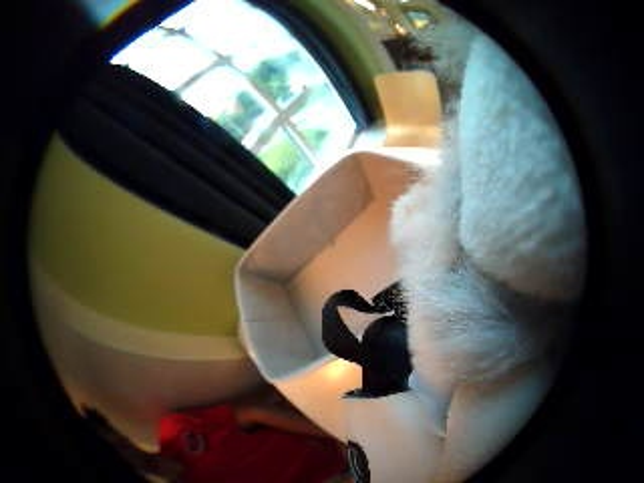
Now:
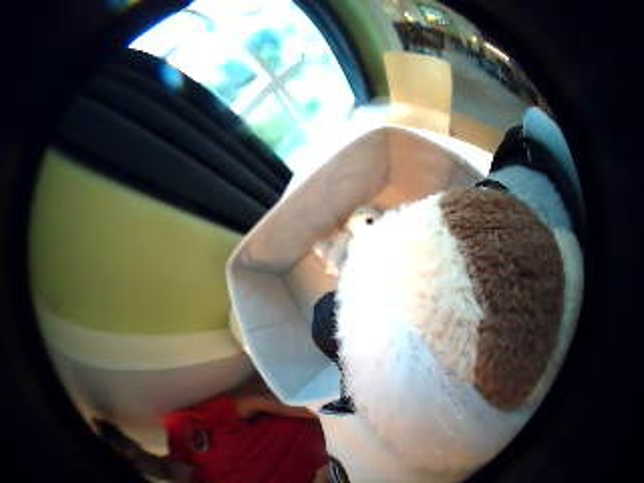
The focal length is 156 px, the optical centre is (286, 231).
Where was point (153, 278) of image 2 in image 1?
[171, 280]
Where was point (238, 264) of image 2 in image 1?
[244, 268]
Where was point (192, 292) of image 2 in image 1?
[203, 298]
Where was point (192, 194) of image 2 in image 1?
[210, 214]
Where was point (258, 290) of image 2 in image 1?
[259, 292]
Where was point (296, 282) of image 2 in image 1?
[295, 290]
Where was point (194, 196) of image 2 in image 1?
[212, 216]
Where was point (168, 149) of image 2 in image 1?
[191, 176]
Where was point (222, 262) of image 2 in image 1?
[232, 273]
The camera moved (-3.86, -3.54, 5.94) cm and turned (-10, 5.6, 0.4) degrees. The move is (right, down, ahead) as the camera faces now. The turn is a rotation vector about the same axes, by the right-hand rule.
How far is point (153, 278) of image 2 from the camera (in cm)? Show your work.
Match in image 1: (171, 280)
Lens distortion: too large to triangulate
Depth by eye ≈ 29.9 cm
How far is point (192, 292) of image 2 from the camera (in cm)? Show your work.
Match in image 1: (203, 298)
Lens distortion: too large to triangulate
Depth by eye ≈ 38.0 cm
